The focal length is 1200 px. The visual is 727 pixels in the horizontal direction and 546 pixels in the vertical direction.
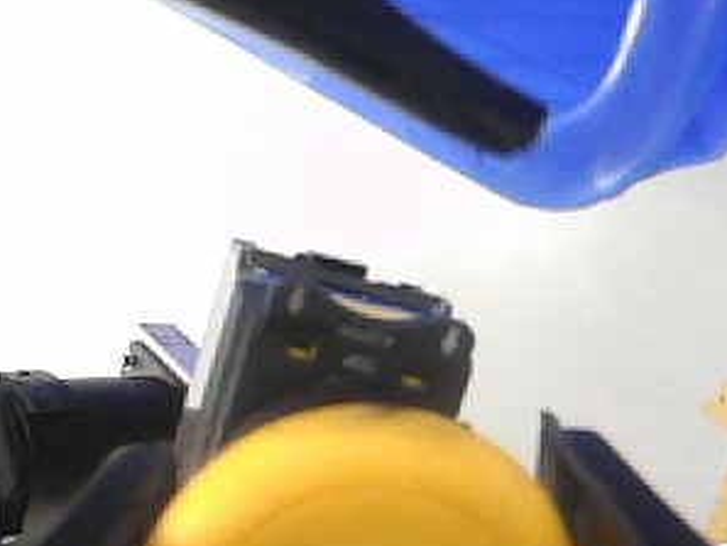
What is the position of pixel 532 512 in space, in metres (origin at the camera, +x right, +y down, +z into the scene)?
(0.014, 0.020, 0.105)

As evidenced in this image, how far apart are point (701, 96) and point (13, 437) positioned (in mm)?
365

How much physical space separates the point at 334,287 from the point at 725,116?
0.074 m

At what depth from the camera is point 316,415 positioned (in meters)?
0.108

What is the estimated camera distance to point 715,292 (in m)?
1.250

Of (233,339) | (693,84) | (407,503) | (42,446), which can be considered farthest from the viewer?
(42,446)

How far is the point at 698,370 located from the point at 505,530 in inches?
47.89

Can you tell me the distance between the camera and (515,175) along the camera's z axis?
7.78 inches

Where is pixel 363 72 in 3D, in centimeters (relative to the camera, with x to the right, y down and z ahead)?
(0.0, -2.3, 13.8)

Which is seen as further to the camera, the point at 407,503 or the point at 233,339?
the point at 233,339

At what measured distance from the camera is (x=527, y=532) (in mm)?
103

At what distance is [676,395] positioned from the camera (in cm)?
128.7

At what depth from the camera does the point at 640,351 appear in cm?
131.6

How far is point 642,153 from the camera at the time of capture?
0.180m

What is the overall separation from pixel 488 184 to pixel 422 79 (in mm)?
67

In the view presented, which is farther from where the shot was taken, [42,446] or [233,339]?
[42,446]

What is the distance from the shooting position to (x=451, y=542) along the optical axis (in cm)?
10.1

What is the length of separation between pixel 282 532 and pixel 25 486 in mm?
396

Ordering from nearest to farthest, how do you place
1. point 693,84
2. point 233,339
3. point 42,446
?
1. point 233,339
2. point 693,84
3. point 42,446

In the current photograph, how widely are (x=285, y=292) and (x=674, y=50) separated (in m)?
0.073

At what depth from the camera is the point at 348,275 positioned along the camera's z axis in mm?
154

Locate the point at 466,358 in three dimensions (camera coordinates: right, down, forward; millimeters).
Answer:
(13, 10, 150)

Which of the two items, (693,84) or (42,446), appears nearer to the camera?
(693,84)
